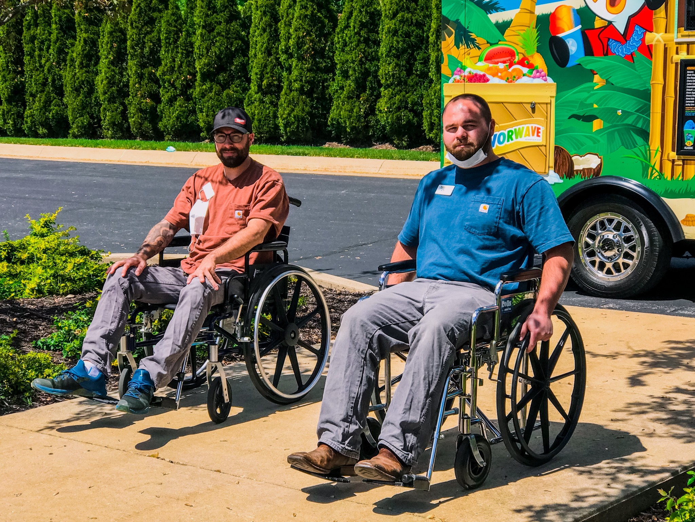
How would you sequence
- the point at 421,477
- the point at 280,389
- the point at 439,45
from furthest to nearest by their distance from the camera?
the point at 439,45 > the point at 280,389 > the point at 421,477

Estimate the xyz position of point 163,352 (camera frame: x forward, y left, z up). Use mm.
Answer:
(4520, 903, -449)

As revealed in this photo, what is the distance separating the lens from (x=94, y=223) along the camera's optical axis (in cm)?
1199

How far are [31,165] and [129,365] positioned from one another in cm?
1610

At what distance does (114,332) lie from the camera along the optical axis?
4.73 meters

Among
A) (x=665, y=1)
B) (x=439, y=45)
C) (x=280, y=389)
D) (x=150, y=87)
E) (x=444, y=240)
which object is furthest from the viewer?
(x=150, y=87)

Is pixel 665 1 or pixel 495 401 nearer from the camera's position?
pixel 495 401

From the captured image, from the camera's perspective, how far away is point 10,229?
1158 centimetres

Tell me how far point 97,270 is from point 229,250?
9.44 feet

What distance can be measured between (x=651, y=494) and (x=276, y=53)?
1974 cm

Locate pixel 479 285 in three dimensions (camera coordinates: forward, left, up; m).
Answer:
(4.14, -0.59, -0.11)

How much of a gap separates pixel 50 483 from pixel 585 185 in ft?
16.7

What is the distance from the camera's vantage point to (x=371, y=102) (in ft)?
70.9

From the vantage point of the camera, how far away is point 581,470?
13.2 ft

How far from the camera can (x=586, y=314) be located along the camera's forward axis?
7.01 m

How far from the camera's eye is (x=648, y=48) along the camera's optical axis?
706cm

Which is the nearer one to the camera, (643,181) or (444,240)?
(444,240)

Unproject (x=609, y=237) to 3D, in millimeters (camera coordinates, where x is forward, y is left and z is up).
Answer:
(7730, -2198, 195)

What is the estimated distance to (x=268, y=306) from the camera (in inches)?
202

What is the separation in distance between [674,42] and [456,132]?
359 centimetres

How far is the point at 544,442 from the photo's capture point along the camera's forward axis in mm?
4160

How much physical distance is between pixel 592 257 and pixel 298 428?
410 cm
